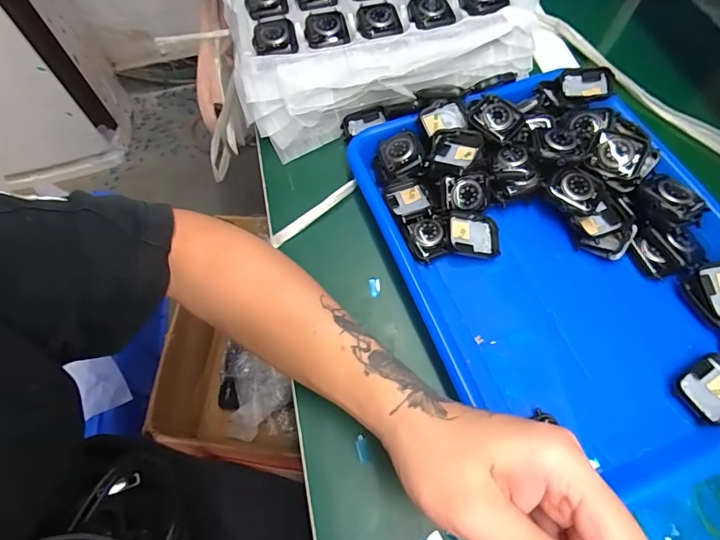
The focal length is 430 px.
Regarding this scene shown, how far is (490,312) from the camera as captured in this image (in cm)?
33.2

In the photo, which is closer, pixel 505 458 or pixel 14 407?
pixel 505 458

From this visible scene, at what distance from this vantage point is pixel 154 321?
96.4 centimetres

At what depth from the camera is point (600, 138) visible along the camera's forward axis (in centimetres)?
35.3

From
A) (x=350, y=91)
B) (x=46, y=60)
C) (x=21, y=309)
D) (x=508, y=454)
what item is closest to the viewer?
(x=508, y=454)

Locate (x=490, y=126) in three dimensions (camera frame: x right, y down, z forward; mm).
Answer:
(109, -120, 362)

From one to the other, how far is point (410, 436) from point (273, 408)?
811 mm

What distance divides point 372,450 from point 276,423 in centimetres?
72.3

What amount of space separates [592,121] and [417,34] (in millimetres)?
169

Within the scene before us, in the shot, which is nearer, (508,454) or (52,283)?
(508,454)

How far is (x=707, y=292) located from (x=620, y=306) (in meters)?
0.060

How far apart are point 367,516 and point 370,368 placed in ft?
0.364

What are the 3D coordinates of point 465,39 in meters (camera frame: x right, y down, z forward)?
(0.094, -0.206, 0.386)

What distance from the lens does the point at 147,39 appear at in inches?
55.85

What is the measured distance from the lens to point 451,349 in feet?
1.050

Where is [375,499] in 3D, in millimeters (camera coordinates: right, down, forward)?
(10, 151, 284)

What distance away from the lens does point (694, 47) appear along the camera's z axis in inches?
69.85

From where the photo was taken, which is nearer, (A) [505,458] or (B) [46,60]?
(A) [505,458]

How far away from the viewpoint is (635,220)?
34.6cm

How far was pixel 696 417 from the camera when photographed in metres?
0.288

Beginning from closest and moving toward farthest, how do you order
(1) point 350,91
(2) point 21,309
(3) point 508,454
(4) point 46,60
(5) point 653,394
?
(3) point 508,454 → (2) point 21,309 → (5) point 653,394 → (1) point 350,91 → (4) point 46,60

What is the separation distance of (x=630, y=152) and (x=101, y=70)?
1.576 meters

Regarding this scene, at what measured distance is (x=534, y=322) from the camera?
329mm
